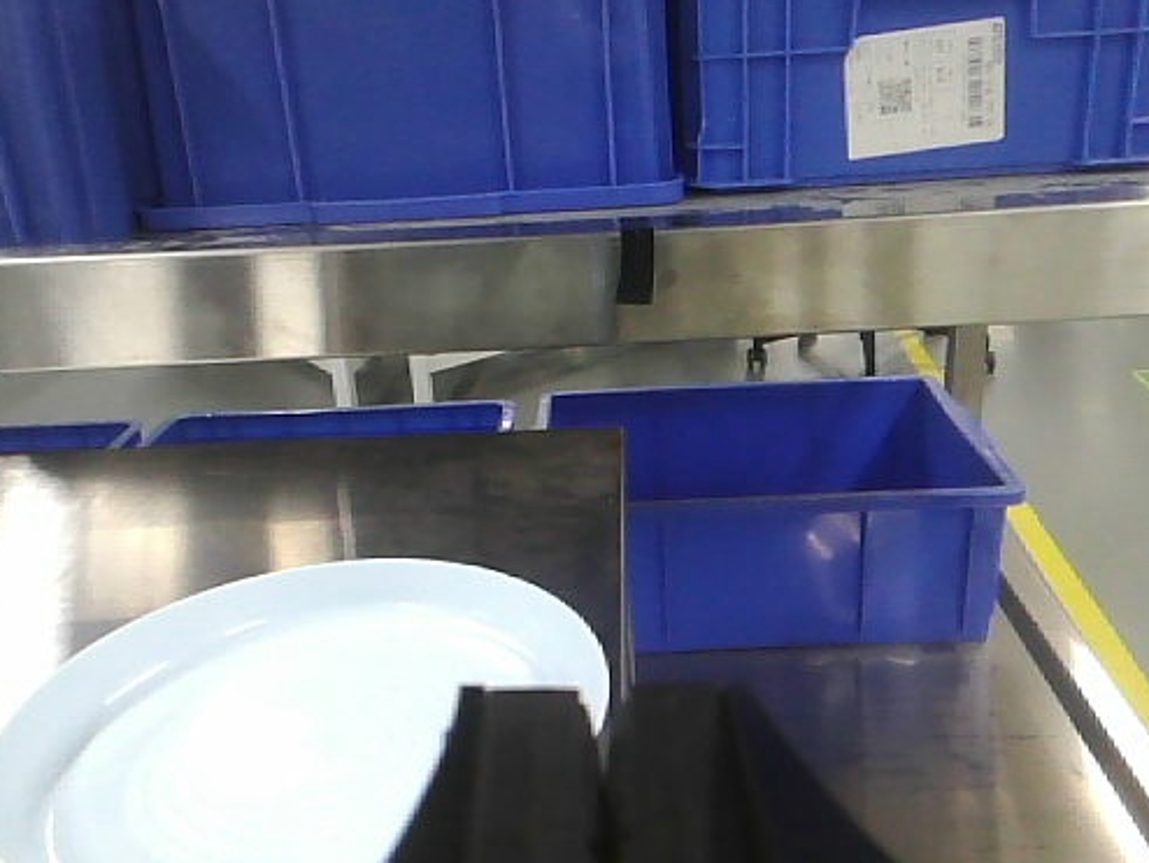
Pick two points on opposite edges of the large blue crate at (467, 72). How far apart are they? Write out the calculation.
True size ~ 32.9 cm
Edges: (147, 85), (663, 65)
Size in the image = sqrt((663 - 147)**2 + (85 - 65)**2) = 516 px
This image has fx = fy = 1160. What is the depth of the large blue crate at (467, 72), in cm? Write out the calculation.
Depth = focal length * true size / size in the image = 1160 * 32.9 / 516 = 74.0 cm
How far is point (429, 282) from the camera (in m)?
0.597
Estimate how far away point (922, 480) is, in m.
1.327
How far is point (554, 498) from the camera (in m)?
0.537
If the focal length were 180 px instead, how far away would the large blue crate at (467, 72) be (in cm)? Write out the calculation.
Depth = focal length * true size / size in the image = 180 * 32.9 / 516 = 11.5 cm
